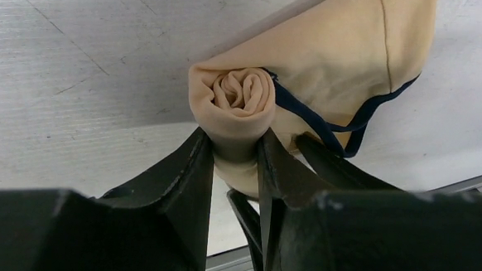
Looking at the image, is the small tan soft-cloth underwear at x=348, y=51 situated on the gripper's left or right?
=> right
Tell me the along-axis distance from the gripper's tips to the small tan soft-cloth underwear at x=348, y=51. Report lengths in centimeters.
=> 2.0
